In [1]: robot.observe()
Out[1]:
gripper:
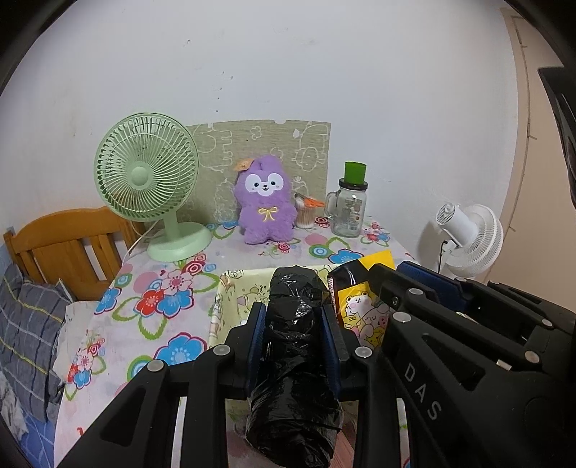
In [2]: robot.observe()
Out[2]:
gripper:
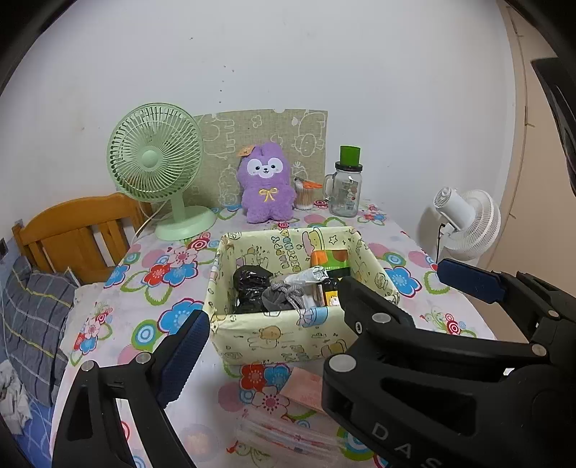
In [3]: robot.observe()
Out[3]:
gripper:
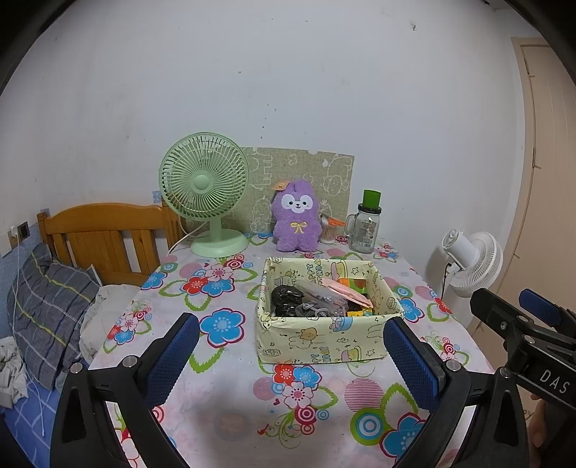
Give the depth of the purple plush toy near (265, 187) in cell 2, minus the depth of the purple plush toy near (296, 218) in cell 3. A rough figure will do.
-0.09m
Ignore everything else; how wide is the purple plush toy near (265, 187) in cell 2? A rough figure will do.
0.13m
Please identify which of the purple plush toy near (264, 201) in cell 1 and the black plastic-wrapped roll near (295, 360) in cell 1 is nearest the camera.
the black plastic-wrapped roll
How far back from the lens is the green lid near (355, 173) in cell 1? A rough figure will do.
0.48m
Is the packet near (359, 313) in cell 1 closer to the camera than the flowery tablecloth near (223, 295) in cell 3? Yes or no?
yes
